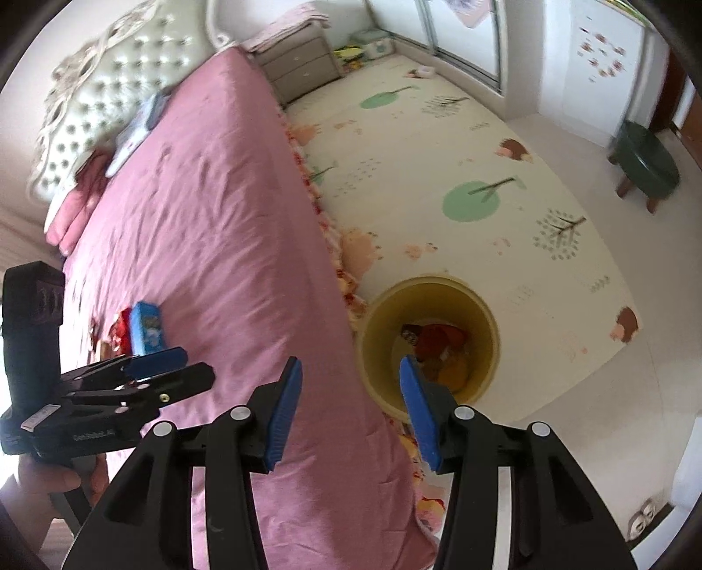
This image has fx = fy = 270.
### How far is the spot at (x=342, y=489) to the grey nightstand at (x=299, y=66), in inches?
69.1 in

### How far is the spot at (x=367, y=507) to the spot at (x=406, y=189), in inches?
36.0 in

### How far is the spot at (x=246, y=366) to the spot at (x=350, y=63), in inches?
70.3 in

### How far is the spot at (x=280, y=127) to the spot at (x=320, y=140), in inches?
13.8 in

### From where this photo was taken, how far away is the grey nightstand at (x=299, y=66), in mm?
1095 mm

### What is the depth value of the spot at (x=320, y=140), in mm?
1103 mm

